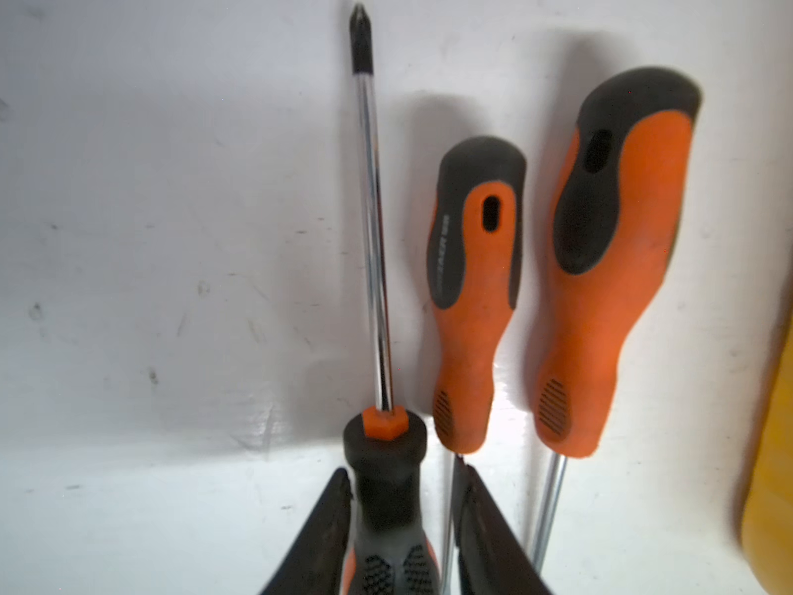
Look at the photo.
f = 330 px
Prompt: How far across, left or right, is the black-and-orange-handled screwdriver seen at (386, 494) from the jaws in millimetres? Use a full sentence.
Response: Relative to the jaws, the side-to-side position of the black-and-orange-handled screwdriver seen at (386, 494) is 4 millimeters to the left.

